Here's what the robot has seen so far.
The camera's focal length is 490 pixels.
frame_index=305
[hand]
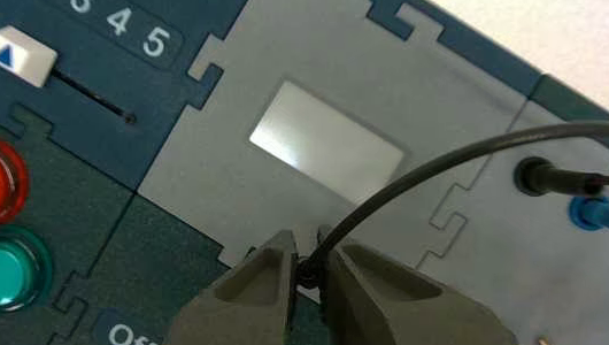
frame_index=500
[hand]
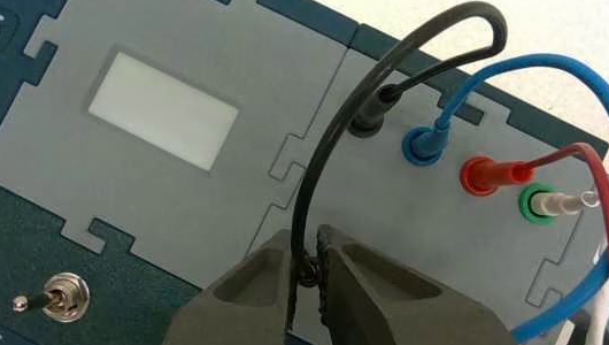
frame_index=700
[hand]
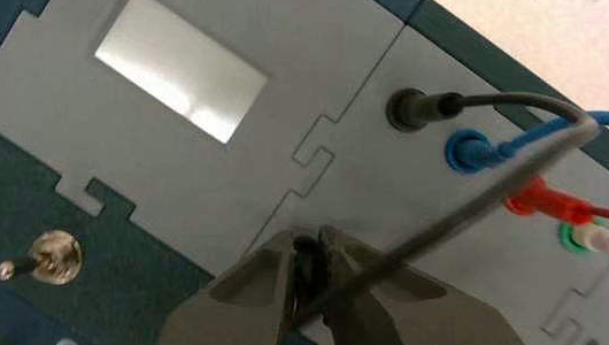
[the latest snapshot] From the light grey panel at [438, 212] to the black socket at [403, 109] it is 3.6 cm.
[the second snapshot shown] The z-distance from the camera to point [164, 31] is 17.3 cm.
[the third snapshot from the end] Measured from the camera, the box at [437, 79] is 16.9 cm away.
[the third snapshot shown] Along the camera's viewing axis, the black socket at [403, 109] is 15.4 cm out.
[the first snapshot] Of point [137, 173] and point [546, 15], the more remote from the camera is point [546, 15].
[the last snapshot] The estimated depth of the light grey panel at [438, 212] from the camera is 16.4 cm.
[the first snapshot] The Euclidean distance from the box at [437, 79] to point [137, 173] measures 11.0 cm.
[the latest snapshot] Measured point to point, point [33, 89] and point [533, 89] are 16.0 cm apart.
